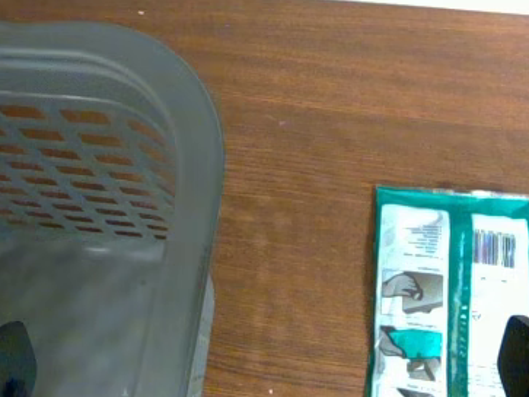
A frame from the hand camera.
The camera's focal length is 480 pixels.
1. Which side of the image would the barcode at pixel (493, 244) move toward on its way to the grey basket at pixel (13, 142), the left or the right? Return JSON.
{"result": "left"}
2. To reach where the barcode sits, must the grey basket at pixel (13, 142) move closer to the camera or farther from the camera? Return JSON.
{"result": "farther"}
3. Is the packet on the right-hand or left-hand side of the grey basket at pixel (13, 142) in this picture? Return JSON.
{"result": "right"}
